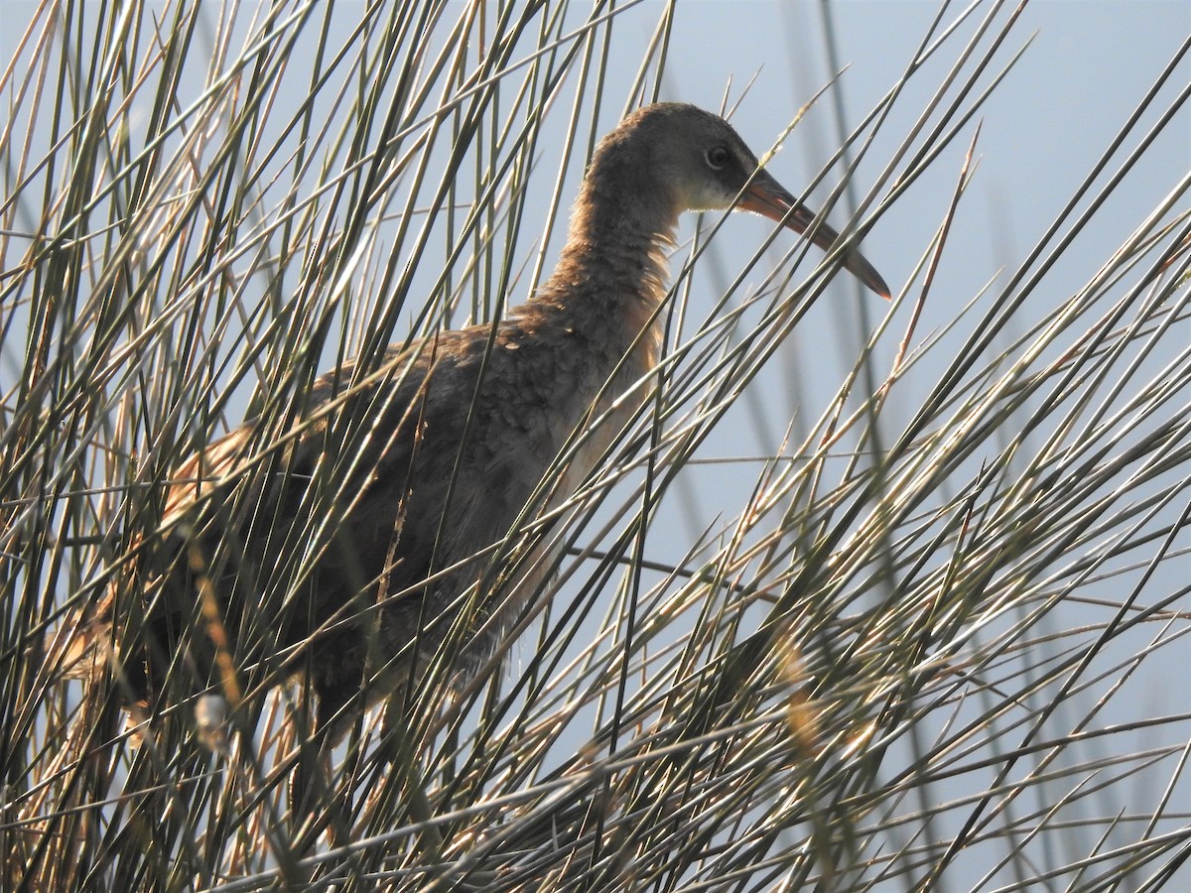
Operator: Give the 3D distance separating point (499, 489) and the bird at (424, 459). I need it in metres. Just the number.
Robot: 0.027
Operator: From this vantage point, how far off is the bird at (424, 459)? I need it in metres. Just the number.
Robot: 0.692
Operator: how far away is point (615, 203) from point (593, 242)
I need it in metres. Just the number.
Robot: 0.022
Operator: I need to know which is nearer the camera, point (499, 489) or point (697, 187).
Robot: point (499, 489)
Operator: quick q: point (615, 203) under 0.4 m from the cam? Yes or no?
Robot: no
